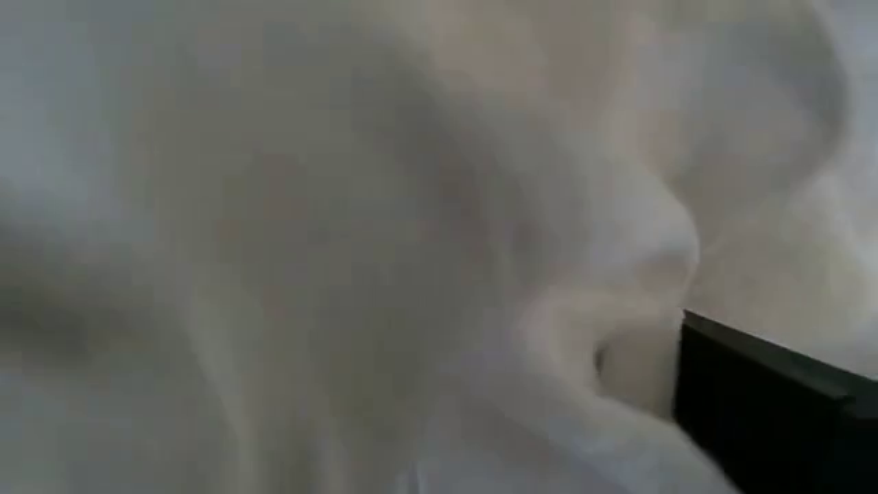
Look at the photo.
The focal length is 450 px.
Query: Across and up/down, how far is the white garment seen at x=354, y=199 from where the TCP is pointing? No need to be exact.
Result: left: 0.03 m; up: 0.03 m
